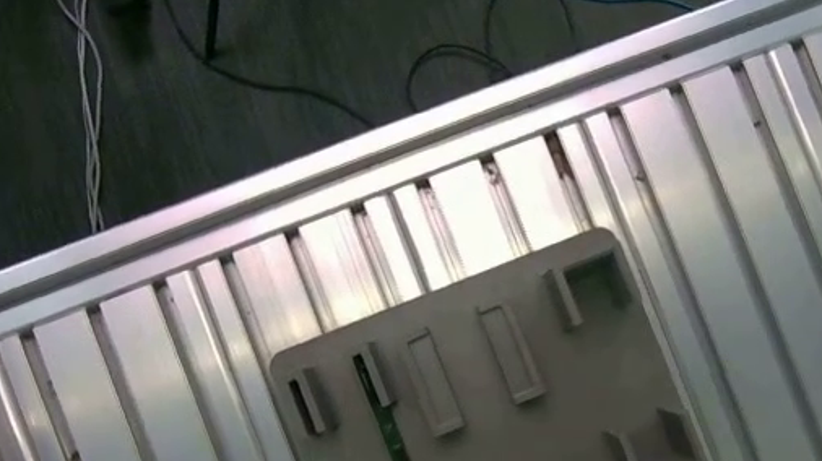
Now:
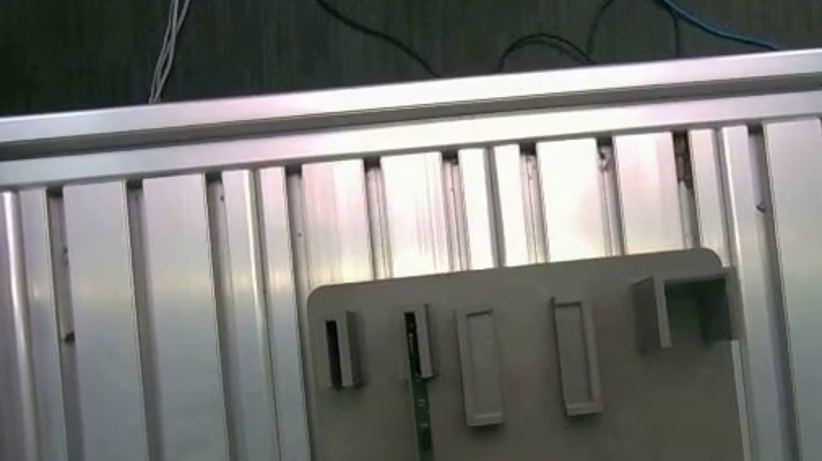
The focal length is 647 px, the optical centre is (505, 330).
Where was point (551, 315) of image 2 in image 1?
[479, 322]
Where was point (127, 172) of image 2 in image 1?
[84, 301]
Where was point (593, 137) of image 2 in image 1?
[476, 158]
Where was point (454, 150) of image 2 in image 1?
[359, 203]
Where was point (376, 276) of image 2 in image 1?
[323, 331]
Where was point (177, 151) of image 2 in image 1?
[123, 270]
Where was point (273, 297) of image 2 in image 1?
[240, 374]
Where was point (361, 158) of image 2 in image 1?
[281, 232]
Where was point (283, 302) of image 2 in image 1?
[250, 376]
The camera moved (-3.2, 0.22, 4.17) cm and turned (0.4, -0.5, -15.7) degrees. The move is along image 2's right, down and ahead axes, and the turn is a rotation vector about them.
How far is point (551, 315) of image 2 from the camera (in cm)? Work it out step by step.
In image 1: (479, 322)
Lens distortion: small
Without the rotation = (479, 322) rotated by (-0.4, 0.5, 15.7) degrees = (487, 320)
Shift in x = 487 − 551 = -64 px
Pixels from centre = 487 − 505 = -18 px
Depth = (focal length × move right − pixels from centre × move ahead) ÷ shift = (647 × (-3.2) − (-18) × 4.17) ÷ (-64) = (-2070.4 − (-75.06)) ÷ (-64) = -1995.34 ÷ (-64) = 31.2 cm
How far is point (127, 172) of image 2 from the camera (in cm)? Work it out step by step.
In image 1: (84, 301)
Lens distortion: small
Without the rotation = (84, 301) rotated by (-0.4, 0.5, 15.7) degrees = (115, 194)
Shift in y = 194 − 172 = 22 px
Pixels from centre = 194 − 330 = -136 px
Depth = (focal length × move down − pixels from centre × move ahead) ÷ shift = (647 × 0.22 − (-136) × 4.17) ÷ 22 = (142.34 − (-567.12)) ÷ 22 = 709.46 ÷ 22 = 32.2 cm
